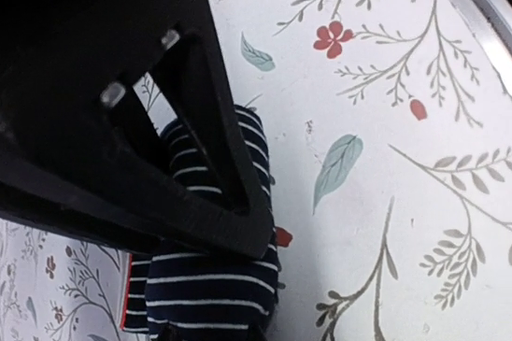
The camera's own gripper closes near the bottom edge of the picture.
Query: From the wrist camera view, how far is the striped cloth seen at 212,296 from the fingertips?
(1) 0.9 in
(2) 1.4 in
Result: 1
